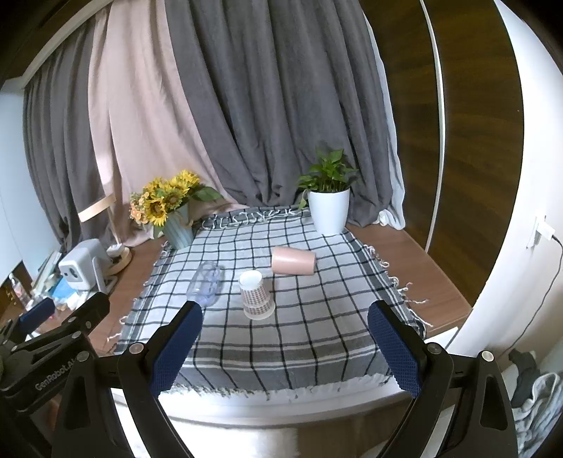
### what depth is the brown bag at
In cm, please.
No brown bag in view, so I can't say.

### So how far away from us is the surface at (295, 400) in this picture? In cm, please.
Approximately 46.8 centimeters.

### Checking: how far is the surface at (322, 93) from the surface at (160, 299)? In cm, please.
Best guess: 79.7 centimeters.

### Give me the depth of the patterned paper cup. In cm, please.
42.4 centimeters.

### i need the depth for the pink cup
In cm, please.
53.5 centimeters.

